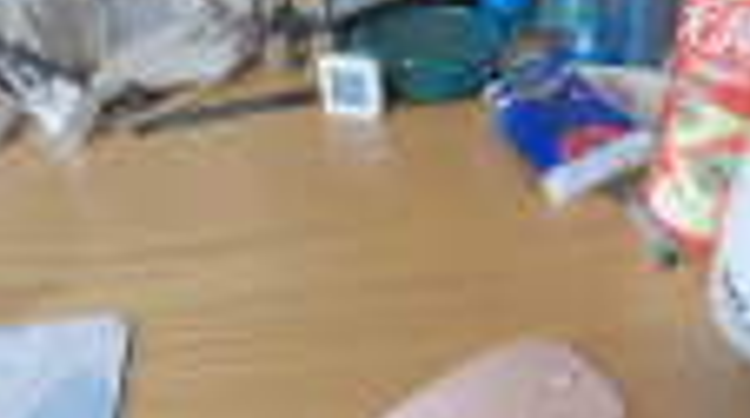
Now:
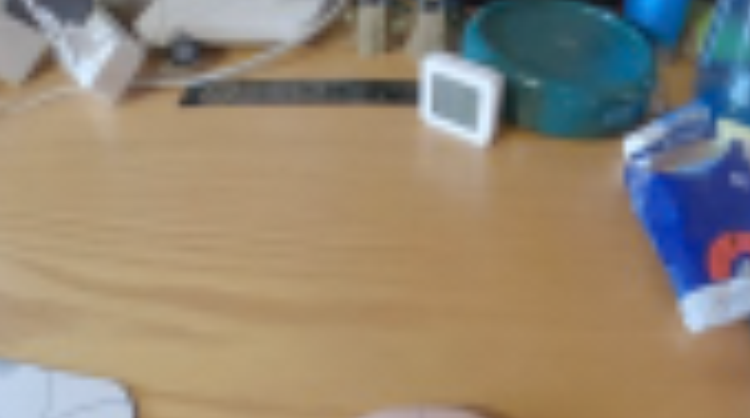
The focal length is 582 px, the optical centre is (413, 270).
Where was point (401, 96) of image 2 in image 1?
[308, 99]
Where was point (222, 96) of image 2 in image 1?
[168, 124]
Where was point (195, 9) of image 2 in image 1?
[137, 64]
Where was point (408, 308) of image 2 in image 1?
[331, 225]
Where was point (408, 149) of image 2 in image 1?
[318, 132]
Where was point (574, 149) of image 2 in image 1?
[447, 108]
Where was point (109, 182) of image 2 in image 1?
[87, 194]
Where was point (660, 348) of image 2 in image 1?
[534, 220]
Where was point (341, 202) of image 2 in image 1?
[272, 171]
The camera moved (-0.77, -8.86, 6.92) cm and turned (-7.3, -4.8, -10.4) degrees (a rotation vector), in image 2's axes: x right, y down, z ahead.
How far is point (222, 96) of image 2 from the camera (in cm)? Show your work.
Same point in image 1: (168, 124)
Lens distortion: too large to triangulate
Depth ~ 34.8 cm
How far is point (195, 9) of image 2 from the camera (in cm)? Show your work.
Same point in image 1: (137, 64)
Lens distortion: too large to triangulate
Depth ~ 38.3 cm
